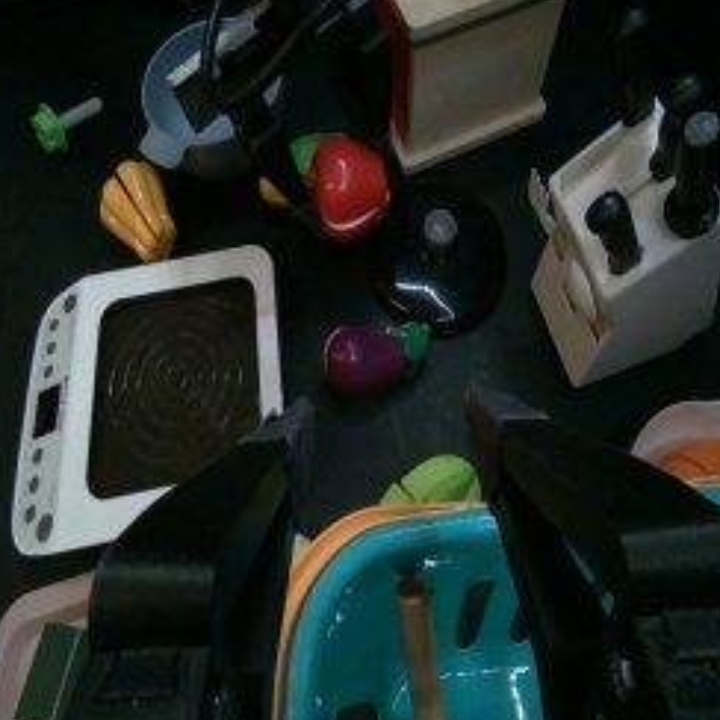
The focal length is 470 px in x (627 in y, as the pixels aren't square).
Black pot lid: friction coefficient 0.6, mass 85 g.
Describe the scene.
A gripper's dark jaws reach over a black surface scattered with toy kitchen items. There is a white toy cooktop on the left, play vegetables and a black lid in the middle, and a block of black-handled utensils on the right. A teal basket sits at the bottom.

Could you figure out which of the spot at pixel 98,267 and the purple eggplant @ 367,355 is farther away?
the spot at pixel 98,267

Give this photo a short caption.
Toy kitchen items on a black surface

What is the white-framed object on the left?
It is a toy cooktop with a dark panel marked with rings.

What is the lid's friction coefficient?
0.6

Camera-to-knife block @ 653,299 range?
about 26.9 cm

